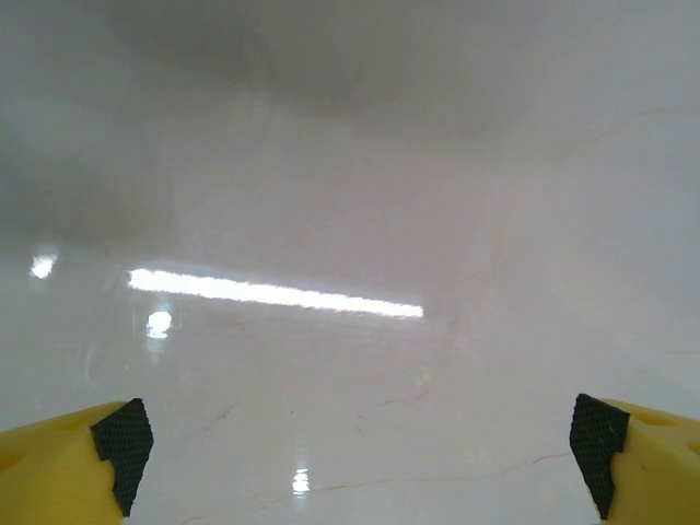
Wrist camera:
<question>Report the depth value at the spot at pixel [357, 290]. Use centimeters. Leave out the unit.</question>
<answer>15.9</answer>
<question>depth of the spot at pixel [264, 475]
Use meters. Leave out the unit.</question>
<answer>0.183</answer>
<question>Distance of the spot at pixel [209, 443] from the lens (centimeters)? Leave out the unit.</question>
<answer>16.7</answer>
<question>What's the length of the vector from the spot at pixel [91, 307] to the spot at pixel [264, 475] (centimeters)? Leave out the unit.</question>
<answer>10.3</answer>
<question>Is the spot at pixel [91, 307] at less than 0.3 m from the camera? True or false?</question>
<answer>true</answer>
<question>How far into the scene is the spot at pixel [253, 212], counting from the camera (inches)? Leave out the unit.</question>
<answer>5.3</answer>
